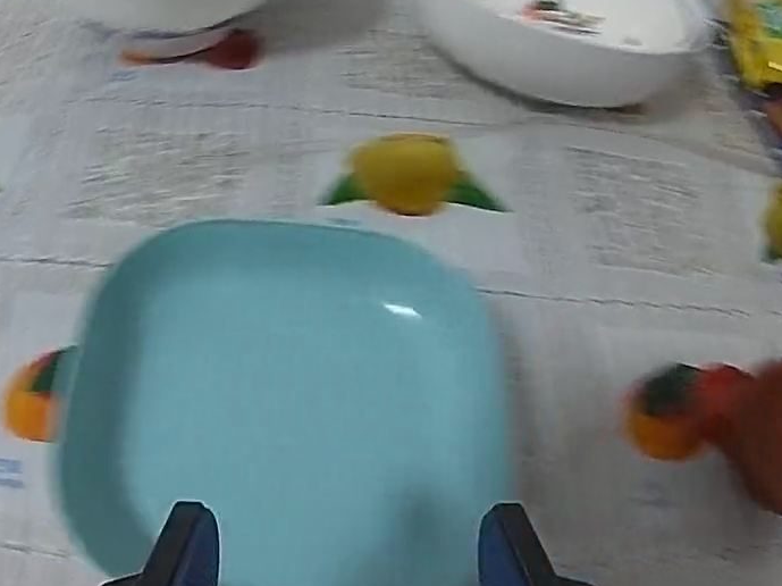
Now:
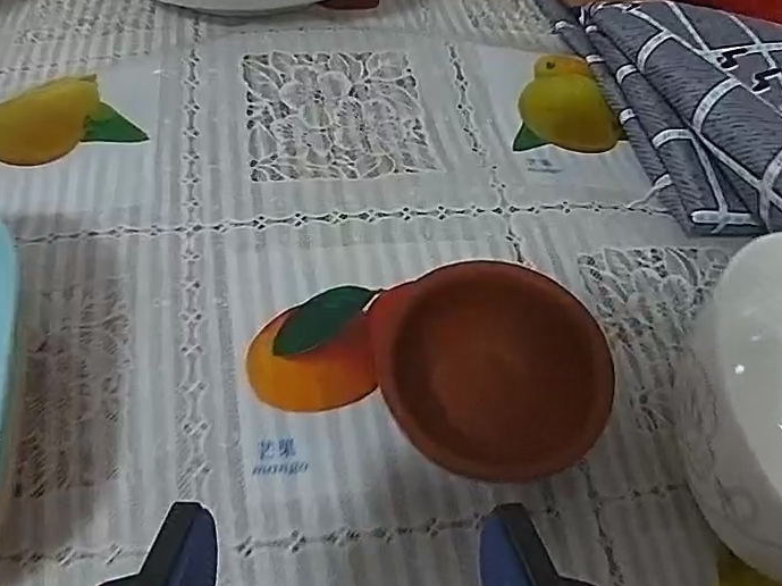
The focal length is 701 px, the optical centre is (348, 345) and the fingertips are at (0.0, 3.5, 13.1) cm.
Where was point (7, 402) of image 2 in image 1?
[490, 447]
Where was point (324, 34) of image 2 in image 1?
[616, 136]
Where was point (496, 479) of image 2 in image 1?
out of view
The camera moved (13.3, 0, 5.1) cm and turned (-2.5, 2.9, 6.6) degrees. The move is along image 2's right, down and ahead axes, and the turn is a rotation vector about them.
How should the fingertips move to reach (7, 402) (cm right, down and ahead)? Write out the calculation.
Same point in image 1: (490, 447)
Lens distortion: too large to triangulate
Estimated depth ≈ 16.9 cm
Right of the camera ≈ -9.0 cm
Down from the camera ≈ 1.5 cm
From the fingertips = (right, down, depth) - fingertips = (-9.0, 1.5, 16.9) - (0.0, 3.5, 13.1) = (-9.0, -2.0, 3.8) cm
Would closing now pinch that exact spot? no
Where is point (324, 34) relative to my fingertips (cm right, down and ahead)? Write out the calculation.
Same point in image 1: (616, 136)
Lens distortion: too large to triangulate
Estimated depth ≈ 31.1 cm
Right of the camera ≈ -1.1 cm
Down from the camera ≈ -14.8 cm
From the fingertips = (right, down, depth) - fingertips = (-1.1, -14.8, 31.1) - (0.0, 3.5, 13.1) = (-1.1, -18.3, 18.0) cm
Would closing now pinch that exact spot? no
